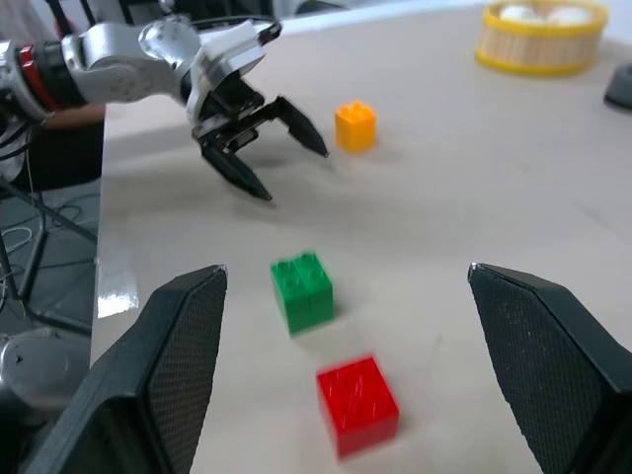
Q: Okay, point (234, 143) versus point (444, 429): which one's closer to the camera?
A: point (444, 429)
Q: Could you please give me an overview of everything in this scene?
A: A light tabletop holds a green, a red and an orange-yellow block, with two dark gripper fingers in the foreground. Another robot arm with a black gripper reaches in from the upper left. Near the top right there is a round, yellow-rimmed container with whitish objects inside, and a dark object sits at the right edge.
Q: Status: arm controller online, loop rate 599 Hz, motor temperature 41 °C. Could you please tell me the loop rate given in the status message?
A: The loop rate is 599 Hz.
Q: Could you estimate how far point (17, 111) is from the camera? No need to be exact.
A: roughly 344 mm
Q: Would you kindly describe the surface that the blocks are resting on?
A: They are resting on a plain, light-coloured tabletop.
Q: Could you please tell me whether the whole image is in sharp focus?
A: No, the image is somewhat soft, and the far parts of the scene look blurrier.
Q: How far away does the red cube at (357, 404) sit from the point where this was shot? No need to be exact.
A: roughly 179 mm
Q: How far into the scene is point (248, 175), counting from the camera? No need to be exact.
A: roughly 336 mm
